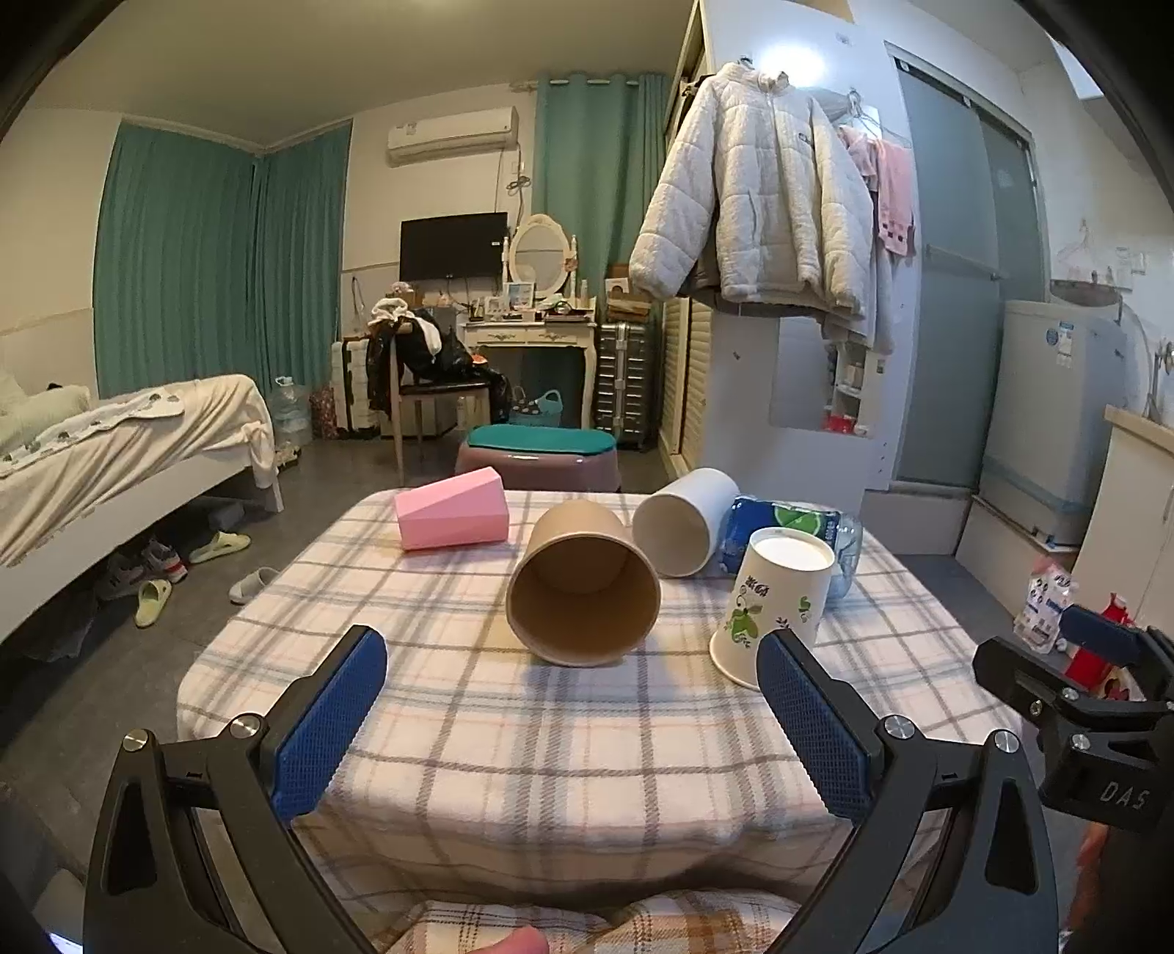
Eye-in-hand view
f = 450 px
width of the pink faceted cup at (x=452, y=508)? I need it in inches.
About 2.4 in.
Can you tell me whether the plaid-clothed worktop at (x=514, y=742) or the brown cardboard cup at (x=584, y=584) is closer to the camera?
Closer: the plaid-clothed worktop
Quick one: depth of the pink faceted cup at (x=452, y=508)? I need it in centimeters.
It's roughly 38.0 cm from the lens.
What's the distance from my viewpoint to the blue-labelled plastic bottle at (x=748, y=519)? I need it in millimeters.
It's roughly 334 mm from the lens.
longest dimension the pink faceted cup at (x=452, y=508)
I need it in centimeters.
Roughly 9.7 cm.
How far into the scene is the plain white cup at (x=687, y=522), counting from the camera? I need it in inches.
Around 13.5 in.
